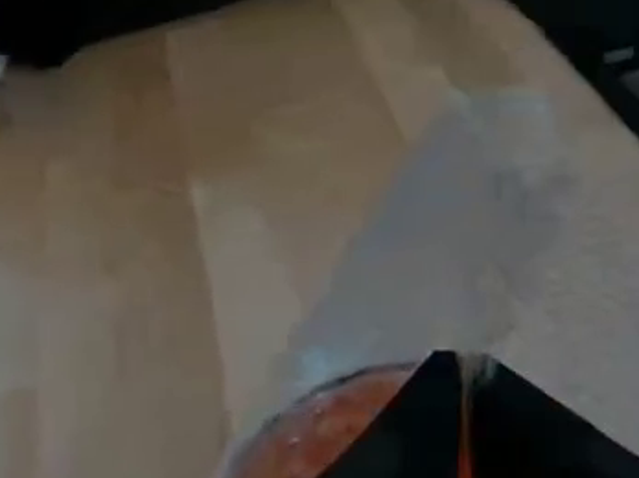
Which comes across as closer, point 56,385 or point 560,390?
point 560,390

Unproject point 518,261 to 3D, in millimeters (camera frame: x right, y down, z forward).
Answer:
(98, 11, 284)

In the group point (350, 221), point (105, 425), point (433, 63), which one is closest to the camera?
point (105, 425)

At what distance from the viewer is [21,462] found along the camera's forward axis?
10.92 inches

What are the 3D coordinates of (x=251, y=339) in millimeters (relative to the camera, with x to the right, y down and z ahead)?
(-32, 48, 291)

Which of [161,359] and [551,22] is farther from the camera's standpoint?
[551,22]

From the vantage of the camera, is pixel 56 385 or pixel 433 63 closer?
pixel 56 385

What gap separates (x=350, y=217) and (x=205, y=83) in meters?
0.174

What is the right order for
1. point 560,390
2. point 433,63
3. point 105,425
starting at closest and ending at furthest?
point 560,390 < point 105,425 < point 433,63

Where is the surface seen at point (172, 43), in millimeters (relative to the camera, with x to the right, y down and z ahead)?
(-109, -148, 479)

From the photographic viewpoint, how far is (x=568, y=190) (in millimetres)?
306

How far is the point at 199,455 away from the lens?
26.0 cm

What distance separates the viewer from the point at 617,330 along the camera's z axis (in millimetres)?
250

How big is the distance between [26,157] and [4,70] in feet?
0.381

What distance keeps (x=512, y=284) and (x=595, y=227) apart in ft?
0.182

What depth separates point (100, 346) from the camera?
30.9 centimetres

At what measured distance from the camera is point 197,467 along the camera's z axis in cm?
25.6

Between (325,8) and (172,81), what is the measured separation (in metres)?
0.128

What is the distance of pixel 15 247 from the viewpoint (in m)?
0.369

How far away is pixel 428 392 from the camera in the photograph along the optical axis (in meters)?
0.083

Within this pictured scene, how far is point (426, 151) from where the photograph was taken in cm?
34.7

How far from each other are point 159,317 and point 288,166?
11.5cm
